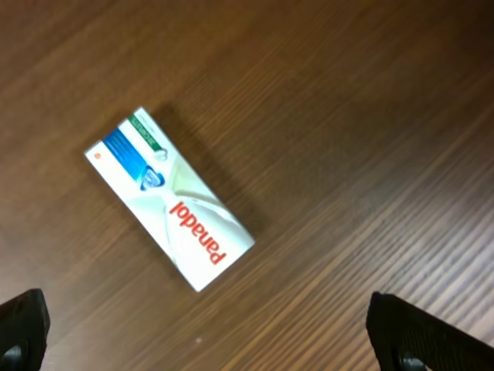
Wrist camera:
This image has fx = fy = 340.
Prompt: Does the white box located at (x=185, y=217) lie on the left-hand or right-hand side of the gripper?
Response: Left

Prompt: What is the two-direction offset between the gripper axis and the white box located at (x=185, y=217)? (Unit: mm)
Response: 21 mm to the left / 41 mm down

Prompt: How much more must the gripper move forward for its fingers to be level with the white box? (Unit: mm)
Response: Around 120 mm

